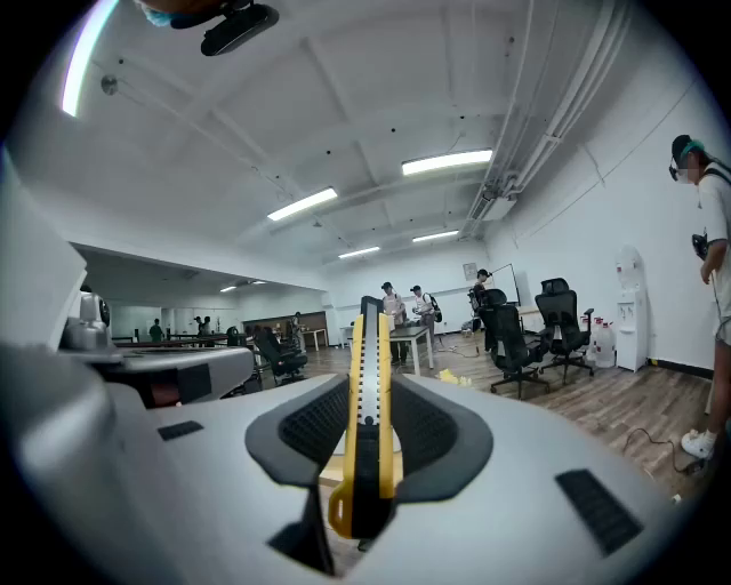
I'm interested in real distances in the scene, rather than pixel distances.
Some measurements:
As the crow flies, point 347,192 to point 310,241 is 2.13 metres.
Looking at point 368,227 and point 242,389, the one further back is point 368,227.
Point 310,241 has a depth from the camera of 4.88 metres.
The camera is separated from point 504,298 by 1.35 metres.
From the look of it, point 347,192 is 3.31 metres from the camera.
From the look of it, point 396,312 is 3.28 metres from the camera.
